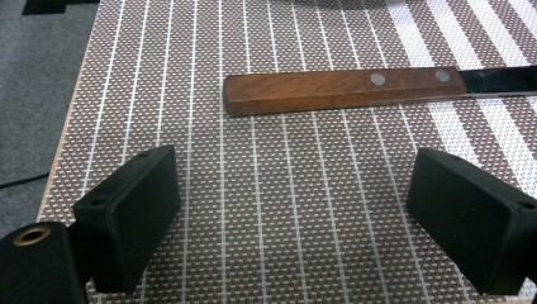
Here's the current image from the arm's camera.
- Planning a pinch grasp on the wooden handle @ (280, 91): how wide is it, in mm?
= 15
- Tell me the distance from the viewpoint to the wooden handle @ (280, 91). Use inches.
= 4.2
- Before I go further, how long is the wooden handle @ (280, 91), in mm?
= 99
